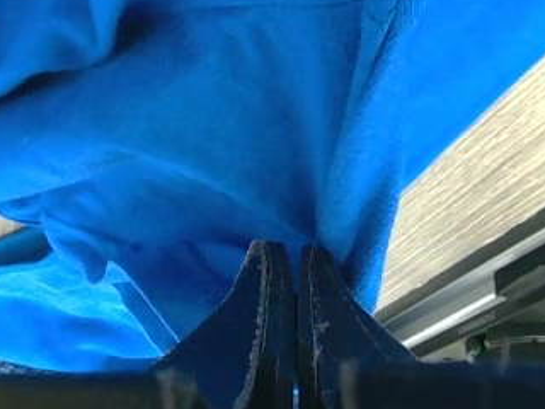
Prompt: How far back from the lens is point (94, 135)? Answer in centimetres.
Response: In this image, the depth of point (94, 135) is roughly 18.5 centimetres.

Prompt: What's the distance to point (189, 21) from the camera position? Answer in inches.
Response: Point (189, 21) is at a depth of 6.9 inches.

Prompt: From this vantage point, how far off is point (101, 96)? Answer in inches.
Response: Relative to the camera, point (101, 96) sits at a depth of 7.3 inches.

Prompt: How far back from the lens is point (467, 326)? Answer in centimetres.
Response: Measured from the camera, point (467, 326) is 39.6 centimetres away.

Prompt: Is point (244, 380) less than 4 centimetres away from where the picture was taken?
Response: no

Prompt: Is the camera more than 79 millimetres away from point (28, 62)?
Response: yes

